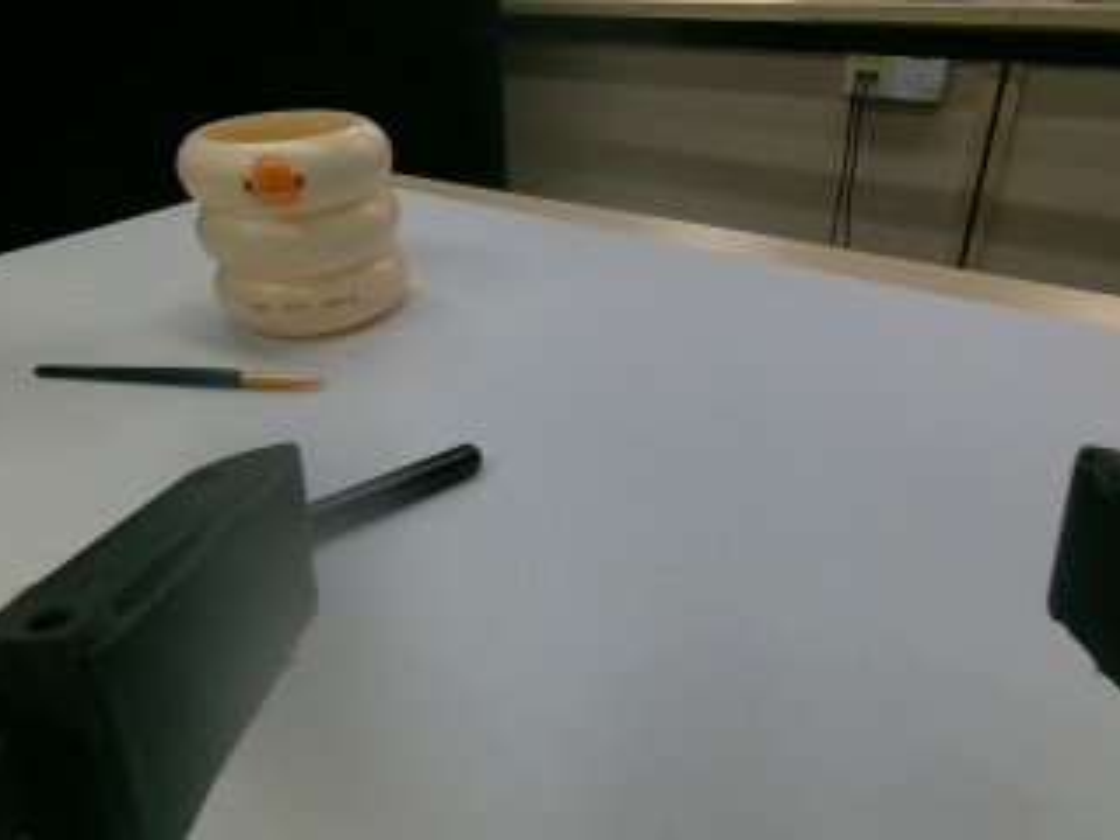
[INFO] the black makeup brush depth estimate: 27.4 cm
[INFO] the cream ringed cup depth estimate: 36.1 cm
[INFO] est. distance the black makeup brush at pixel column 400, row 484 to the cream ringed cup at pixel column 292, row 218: 16.6 cm
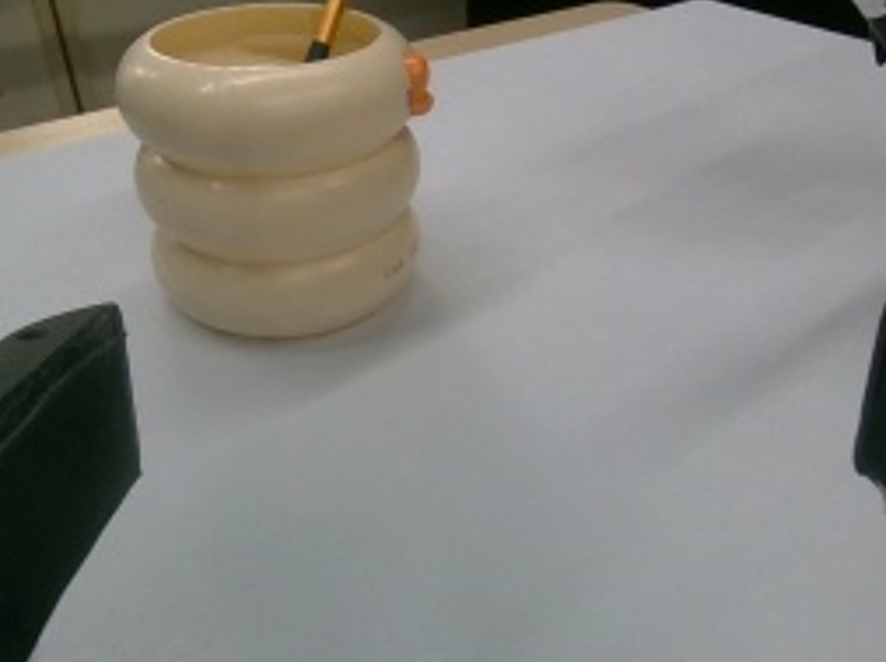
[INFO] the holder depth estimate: 24.1 cm
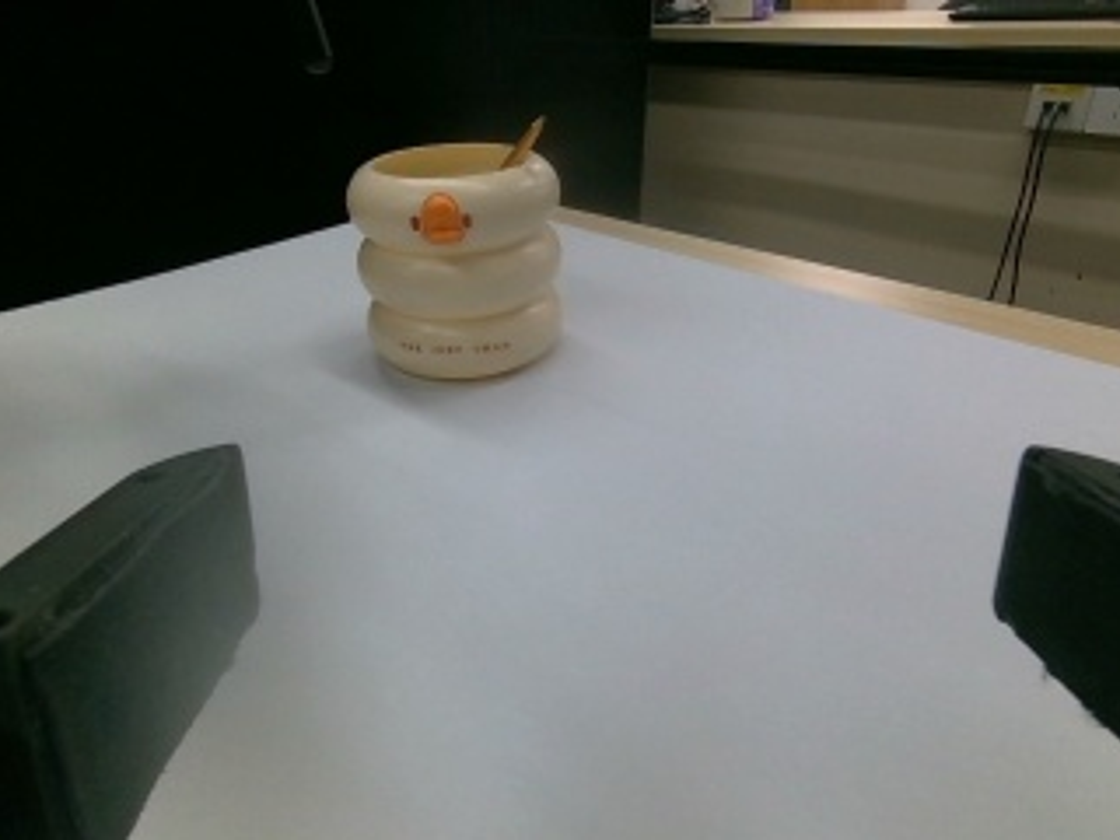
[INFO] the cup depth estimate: 34.4 cm
